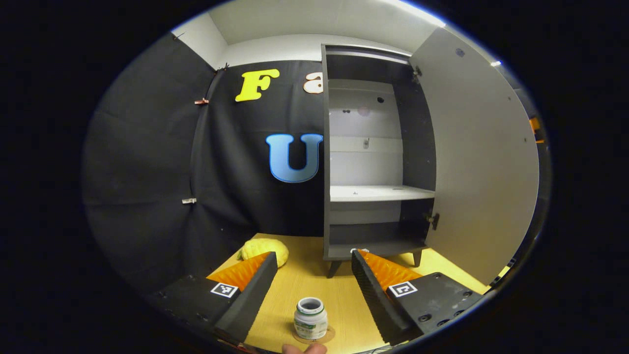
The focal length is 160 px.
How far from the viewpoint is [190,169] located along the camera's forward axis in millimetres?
710

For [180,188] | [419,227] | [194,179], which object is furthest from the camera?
[194,179]

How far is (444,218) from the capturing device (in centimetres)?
30.9

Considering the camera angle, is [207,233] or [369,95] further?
[207,233]

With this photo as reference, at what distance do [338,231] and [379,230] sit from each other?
167 mm

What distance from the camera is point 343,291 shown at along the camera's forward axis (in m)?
0.361

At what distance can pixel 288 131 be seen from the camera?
0.805 metres

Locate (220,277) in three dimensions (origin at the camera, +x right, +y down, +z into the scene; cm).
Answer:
(-6.9, 8.3, 8.0)

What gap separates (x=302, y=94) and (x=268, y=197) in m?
0.711

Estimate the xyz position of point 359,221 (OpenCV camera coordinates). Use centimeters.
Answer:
(20.4, 21.6, 64.9)

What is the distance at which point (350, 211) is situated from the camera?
2.121 ft

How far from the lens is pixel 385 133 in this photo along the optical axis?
633 millimetres

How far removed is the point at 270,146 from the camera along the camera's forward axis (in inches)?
31.65

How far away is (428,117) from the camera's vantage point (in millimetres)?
378

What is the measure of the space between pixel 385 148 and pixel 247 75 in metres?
1.008

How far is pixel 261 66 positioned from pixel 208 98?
0.443 meters

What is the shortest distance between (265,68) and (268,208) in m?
1.044

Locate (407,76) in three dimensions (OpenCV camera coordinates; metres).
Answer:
(0.394, -0.486, 0.435)

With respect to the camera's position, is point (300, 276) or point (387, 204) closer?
point (300, 276)

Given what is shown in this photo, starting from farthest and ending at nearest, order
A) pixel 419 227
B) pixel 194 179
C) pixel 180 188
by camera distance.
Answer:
pixel 194 179 → pixel 180 188 → pixel 419 227

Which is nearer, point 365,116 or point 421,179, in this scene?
point 421,179

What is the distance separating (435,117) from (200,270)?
1410 mm

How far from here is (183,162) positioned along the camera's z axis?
0.642m
